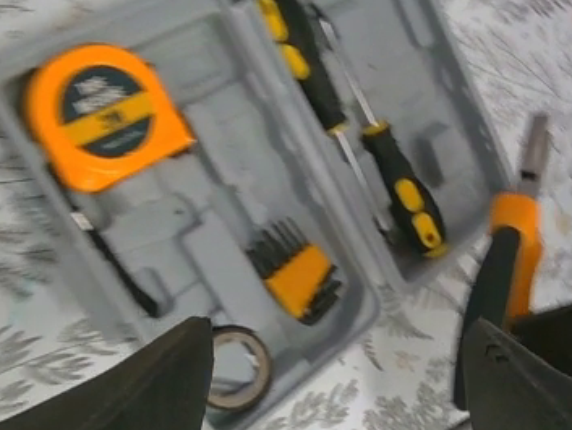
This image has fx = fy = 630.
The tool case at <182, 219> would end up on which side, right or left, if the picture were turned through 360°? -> left
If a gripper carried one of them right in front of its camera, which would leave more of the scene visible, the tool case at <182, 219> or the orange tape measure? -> the orange tape measure
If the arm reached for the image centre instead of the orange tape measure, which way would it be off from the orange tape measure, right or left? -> right
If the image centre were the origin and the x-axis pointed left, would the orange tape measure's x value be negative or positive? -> positive
